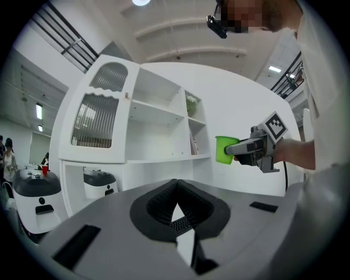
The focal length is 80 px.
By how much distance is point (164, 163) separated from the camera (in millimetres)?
1061

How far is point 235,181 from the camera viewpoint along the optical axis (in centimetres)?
74.8

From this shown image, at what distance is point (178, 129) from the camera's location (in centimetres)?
67.3

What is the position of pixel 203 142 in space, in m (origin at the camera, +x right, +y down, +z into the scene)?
(0.278, 0.037, 0.795)

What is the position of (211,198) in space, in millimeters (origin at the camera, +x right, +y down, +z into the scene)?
(31, 52, 60)

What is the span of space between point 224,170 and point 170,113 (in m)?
0.83

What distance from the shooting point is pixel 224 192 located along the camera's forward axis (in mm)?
64

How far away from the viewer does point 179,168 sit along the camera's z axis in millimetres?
989

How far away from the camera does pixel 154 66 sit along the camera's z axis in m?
1.60

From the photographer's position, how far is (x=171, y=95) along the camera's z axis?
31.39 inches

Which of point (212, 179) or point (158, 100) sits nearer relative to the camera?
point (212, 179)

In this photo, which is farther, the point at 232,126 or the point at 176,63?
the point at 176,63

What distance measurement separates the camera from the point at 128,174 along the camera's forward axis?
1124 millimetres

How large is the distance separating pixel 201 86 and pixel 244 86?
77.0 cm

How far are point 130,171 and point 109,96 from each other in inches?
44.68

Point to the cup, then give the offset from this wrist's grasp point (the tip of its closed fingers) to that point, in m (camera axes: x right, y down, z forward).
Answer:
(223, 150), offset (0.126, -0.022, 0.102)

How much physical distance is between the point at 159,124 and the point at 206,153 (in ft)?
1.71
